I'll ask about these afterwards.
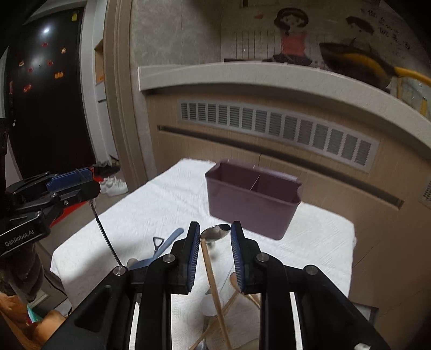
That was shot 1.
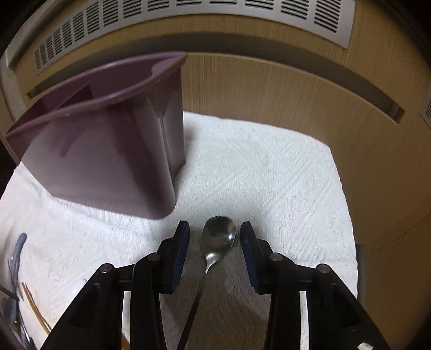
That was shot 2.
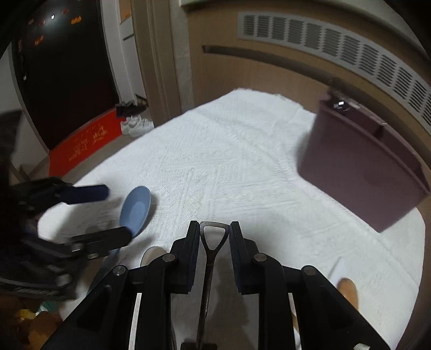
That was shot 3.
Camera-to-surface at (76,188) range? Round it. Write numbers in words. five inches
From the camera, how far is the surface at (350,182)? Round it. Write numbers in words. six inches
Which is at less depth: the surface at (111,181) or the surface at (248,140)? the surface at (111,181)
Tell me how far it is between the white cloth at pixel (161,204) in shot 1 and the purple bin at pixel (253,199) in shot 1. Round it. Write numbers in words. nine inches
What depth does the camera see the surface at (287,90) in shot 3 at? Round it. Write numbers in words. twelve inches
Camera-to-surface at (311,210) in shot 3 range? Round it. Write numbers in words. seven inches
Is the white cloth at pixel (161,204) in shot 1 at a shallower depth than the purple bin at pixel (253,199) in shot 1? no
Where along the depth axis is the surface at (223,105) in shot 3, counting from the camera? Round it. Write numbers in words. thirteen inches
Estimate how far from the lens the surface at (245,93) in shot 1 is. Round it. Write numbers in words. fourteen inches
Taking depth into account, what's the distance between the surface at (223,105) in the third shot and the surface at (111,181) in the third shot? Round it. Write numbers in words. ten inches
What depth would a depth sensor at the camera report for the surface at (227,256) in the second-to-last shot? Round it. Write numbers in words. four inches
